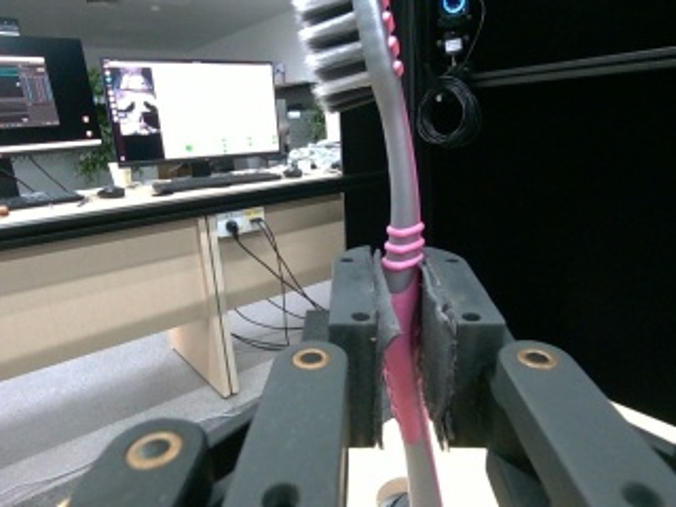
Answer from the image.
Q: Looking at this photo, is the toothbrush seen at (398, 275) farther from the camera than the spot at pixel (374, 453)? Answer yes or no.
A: no
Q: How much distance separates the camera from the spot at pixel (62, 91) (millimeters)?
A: 1605 millimeters
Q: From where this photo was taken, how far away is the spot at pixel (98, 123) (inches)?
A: 66.4 inches
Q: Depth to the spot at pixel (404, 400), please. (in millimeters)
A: 99 millimeters
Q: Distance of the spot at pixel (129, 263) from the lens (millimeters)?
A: 1456 millimeters
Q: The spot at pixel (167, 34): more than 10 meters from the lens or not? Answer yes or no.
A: no
